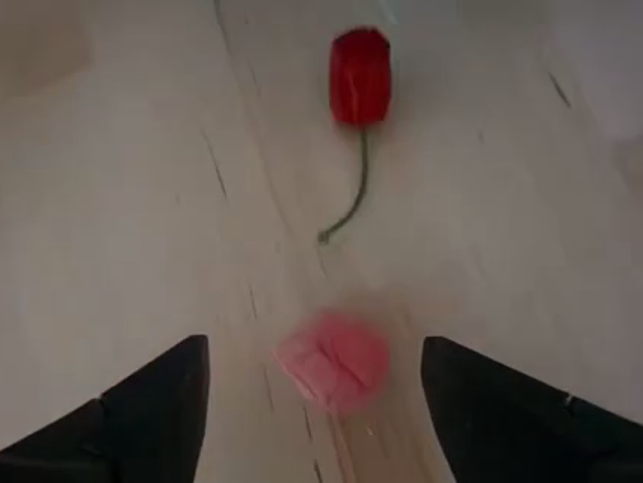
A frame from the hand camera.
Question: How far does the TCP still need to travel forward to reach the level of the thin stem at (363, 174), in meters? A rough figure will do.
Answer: 0.05 m

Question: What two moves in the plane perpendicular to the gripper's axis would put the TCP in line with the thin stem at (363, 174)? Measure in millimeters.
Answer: Right 17 mm / up 34 mm

